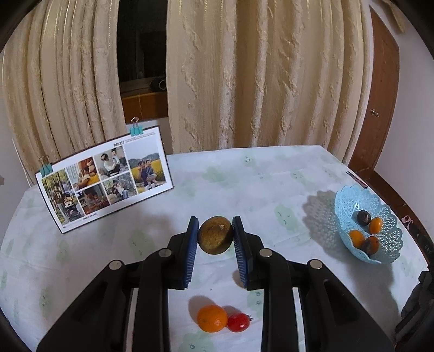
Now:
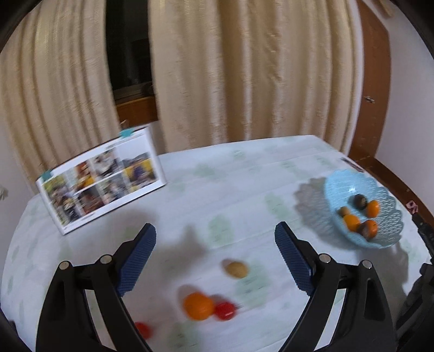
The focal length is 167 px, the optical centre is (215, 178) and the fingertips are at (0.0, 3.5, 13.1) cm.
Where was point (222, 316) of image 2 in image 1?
[235, 328]
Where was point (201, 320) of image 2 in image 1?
[215, 331]
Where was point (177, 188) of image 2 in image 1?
[186, 192]
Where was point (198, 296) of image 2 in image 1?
[214, 307]
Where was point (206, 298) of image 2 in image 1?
[221, 309]
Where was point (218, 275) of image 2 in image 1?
[231, 286]
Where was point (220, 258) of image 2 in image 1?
[233, 268]
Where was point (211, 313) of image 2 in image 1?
[225, 325]
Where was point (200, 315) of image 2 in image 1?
[214, 327]
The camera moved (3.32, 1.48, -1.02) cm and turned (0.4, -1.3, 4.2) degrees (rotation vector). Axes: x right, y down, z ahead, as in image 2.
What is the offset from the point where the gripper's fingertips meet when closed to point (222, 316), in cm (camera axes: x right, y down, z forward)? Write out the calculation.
Same point in image 1: (235, 328)
Lens distortion: too large to triangulate
Estimated depth ≈ 14.5 cm
Right of the camera ≈ 0.9 cm
Down from the camera ≈ 16.1 cm
Offset = (right, down, depth) - fingertips = (0.9, 16.1, 14.5) - (0.0, 3.5, 13.1) = (0.9, 12.6, 1.4) cm
Between the fingers? no
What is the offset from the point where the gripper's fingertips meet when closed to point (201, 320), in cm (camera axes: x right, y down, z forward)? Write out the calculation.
Same point in image 1: (215, 331)
Lens distortion: too large to triangulate
Estimated depth ≈ 14.4 cm
Right of the camera ≈ -1.7 cm
Down from the camera ≈ 16.7 cm
Offset = (right, down, depth) - fingertips = (-1.7, 16.7, 14.4) - (0.0, 3.5, 13.1) = (-1.7, 13.2, 1.3) cm
Between the fingers? no
